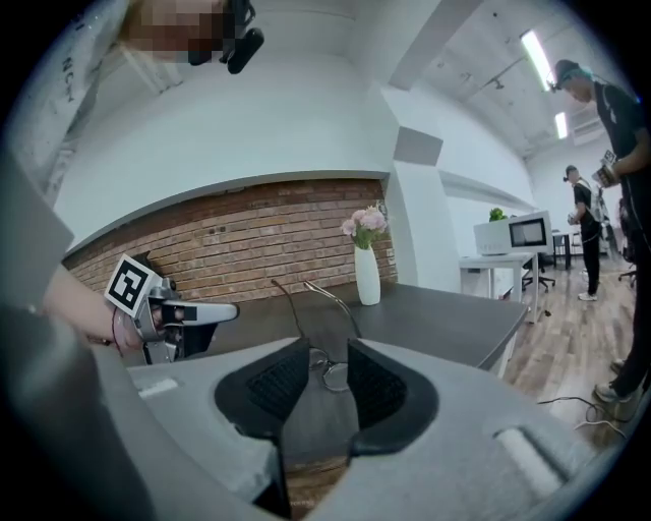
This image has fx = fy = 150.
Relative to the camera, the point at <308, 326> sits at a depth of 39.6 cm.
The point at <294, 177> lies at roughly 83.5 cm from the camera.
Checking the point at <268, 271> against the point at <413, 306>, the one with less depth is the point at <413, 306>.
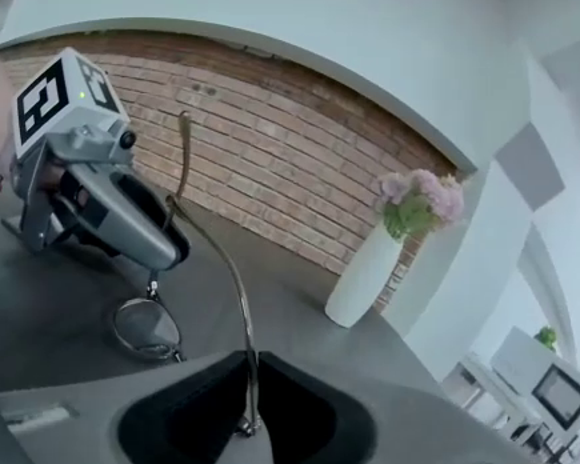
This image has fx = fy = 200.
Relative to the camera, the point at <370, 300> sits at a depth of 34.2 cm.
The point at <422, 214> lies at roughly 27.3 cm from the camera.
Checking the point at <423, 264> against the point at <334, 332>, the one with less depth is the point at <334, 332>.
